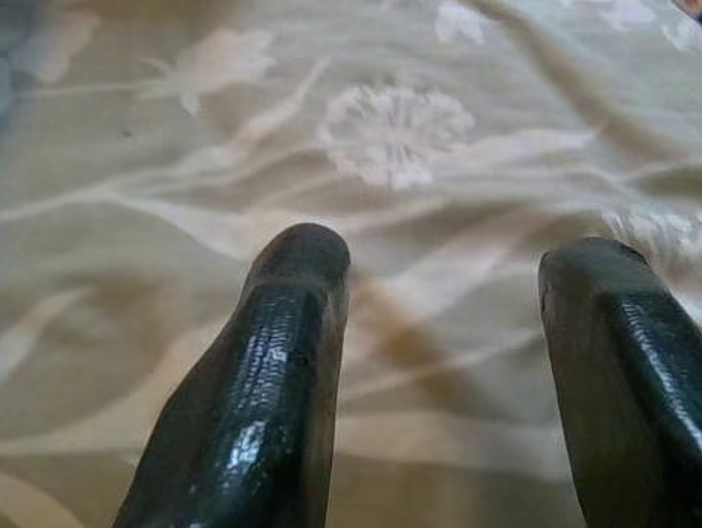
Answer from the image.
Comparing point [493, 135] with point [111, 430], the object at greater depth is point [493, 135].
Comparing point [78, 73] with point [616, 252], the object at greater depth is point [78, 73].
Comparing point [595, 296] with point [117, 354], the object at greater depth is point [117, 354].
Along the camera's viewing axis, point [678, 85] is 9.5 inches out.
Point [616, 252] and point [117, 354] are 5.7 inches apart.
